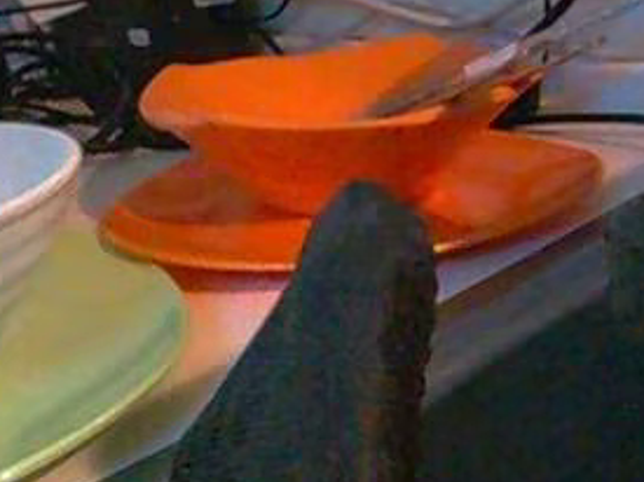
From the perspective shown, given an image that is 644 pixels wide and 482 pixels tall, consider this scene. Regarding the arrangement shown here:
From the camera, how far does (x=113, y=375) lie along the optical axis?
0.299 metres

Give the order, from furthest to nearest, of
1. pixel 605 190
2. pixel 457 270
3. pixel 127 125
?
pixel 127 125
pixel 605 190
pixel 457 270

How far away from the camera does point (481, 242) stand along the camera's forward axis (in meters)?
0.376

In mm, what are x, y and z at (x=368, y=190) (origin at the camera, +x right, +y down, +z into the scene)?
(5, -5, 99)

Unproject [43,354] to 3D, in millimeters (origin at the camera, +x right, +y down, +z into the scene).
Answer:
(-91, 37, 330)

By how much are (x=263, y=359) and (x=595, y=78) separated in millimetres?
507

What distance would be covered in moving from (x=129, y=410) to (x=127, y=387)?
1.8 centimetres

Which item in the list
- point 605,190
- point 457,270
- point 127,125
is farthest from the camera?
point 127,125

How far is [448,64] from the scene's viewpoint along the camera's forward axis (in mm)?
485

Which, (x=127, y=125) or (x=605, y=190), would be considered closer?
(x=605, y=190)

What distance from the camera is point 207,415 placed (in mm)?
71

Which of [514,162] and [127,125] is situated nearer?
[514,162]

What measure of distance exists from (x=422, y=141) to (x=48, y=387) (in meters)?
0.175

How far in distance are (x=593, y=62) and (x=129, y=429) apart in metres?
0.373

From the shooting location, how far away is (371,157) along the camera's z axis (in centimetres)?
39.5

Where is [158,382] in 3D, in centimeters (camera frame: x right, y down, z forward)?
(-4.6, 4.0, 28.2)

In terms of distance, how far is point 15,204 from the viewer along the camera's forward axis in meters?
0.265

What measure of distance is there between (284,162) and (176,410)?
136 mm

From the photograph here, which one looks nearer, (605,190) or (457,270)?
(457,270)

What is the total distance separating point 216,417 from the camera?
70 mm

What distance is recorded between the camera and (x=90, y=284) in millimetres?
376

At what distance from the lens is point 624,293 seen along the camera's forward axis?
9.4 centimetres

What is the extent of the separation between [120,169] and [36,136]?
0.234m
